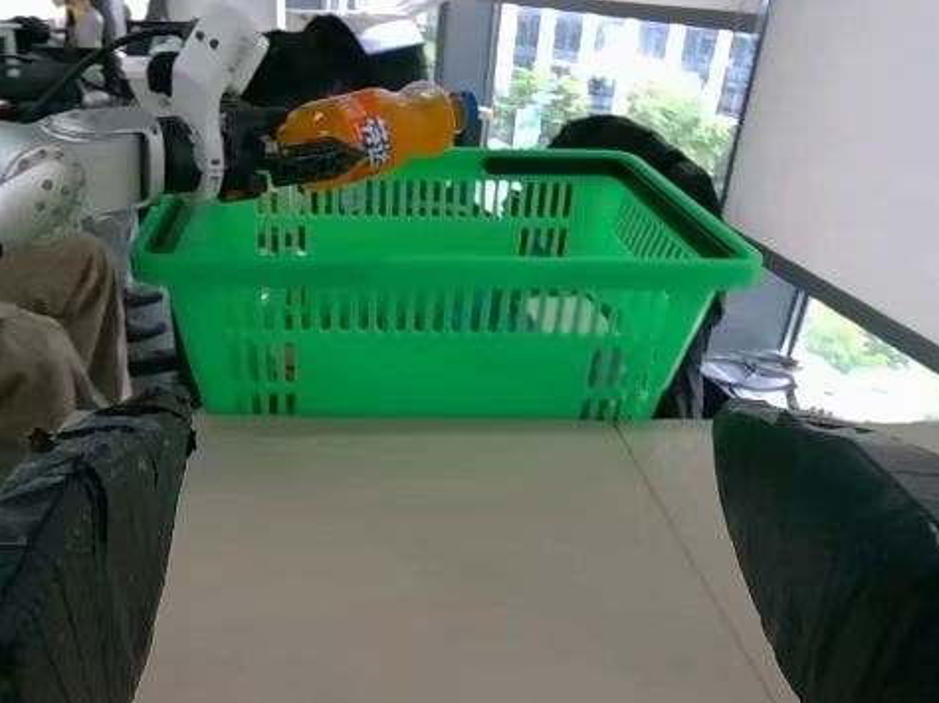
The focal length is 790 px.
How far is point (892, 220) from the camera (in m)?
0.854
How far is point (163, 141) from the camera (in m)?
0.447
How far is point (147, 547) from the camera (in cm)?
8.5
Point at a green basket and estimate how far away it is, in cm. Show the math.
Position in the image: (438, 315)
Edges: (145, 280), (739, 286)
Apparent span = sqrt((739 - 145)^2 + (286 - 280)^2) = 594 px
Real span ≈ 39.0 cm
Depth = focal length * real span / apparent span = 790 * 39.0 / 594 = 51.9 cm
